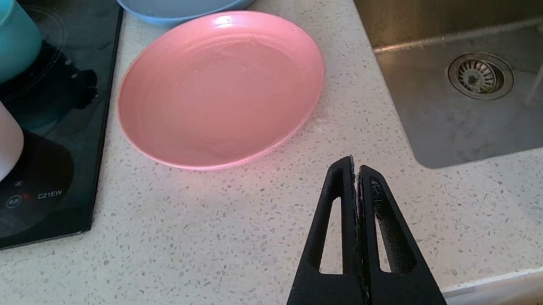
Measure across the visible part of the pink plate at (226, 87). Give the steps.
True size ≈ 19.9 cm
Opposite edges: (121, 125), (320, 55)
Apparent size = √((320 − 121)² + (125 − 55)²) = 211 px
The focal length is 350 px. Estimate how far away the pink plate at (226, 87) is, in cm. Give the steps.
Depth = focal length × true size / apparent size = 350 × 19.9 / 211 = 33.0 cm
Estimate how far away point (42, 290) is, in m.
0.273
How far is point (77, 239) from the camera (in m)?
0.291
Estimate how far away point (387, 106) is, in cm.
33.0
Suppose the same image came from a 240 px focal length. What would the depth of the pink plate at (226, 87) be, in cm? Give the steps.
Depth = focal length × true size / apparent size = 240 × 19.9 / 211 = 22.6 cm
